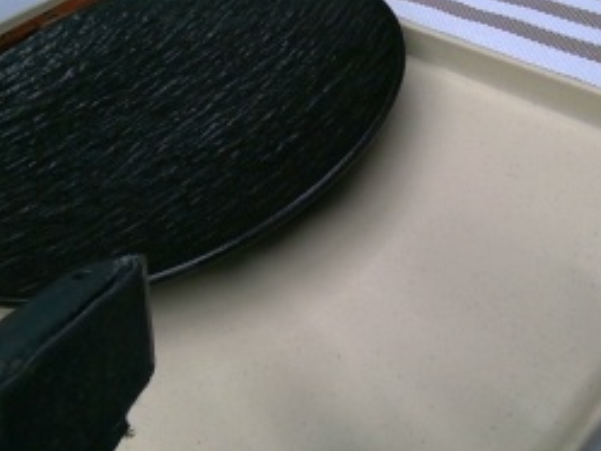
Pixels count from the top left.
distance camera the spot at <551, 341>
Roughly is fine.
5in
distance camera the spot at <351, 20>
Roughly is fine.
9in
distance camera the spot at <404, 133>
Roughly is fine.
8in
distance camera the spot at <411, 104>
Roughly is fine.
8in
distance camera the spot at <56, 230>
Roughly is fine.
8in
distance camera the spot at <368, 336>
Roughly is fine.
6in
Let me know the depth of the spot at <281, 44>. Roughly is fine.
9in
